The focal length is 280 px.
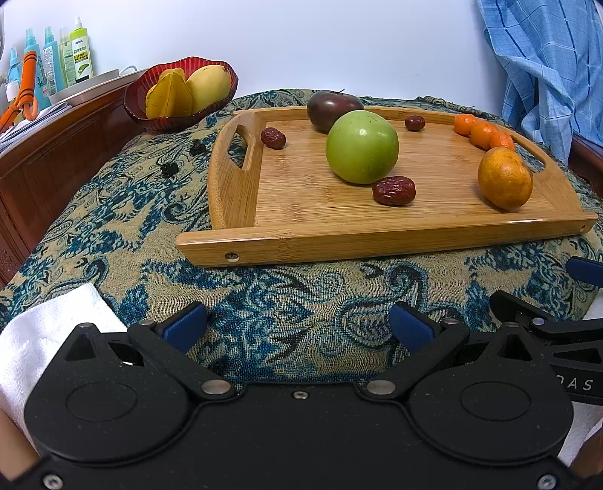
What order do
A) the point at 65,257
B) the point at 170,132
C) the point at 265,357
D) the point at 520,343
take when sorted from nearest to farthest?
1. the point at 520,343
2. the point at 265,357
3. the point at 65,257
4. the point at 170,132

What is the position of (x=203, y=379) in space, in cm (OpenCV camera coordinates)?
(-2.4, 3.6, 6.1)

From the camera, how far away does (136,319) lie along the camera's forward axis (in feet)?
0.48

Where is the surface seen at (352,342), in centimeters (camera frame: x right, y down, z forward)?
(2.7, 5.4, 13.7)

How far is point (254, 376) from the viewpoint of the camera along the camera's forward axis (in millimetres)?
127

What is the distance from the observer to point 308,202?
0.684ft

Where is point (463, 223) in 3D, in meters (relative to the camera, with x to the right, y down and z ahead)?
(0.105, -0.009, 0.160)

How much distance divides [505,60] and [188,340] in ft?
2.94

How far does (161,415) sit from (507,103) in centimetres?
94.6

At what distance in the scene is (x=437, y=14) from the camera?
0.49m

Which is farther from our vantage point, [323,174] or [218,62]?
[218,62]

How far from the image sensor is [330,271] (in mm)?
170

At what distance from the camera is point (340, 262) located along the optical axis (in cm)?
17.5

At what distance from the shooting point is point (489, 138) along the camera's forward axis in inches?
10.67

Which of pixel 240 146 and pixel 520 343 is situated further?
pixel 240 146

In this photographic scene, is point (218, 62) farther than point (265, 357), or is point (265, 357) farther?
point (218, 62)

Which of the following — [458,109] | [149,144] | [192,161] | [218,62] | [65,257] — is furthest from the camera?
[458,109]

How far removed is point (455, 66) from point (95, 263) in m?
0.87

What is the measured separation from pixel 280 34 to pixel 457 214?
2.020 feet

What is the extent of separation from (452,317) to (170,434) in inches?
6.19

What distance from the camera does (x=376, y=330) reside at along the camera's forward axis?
0.466 feet

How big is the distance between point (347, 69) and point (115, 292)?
2.262 ft

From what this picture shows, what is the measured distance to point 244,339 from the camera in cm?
14.0
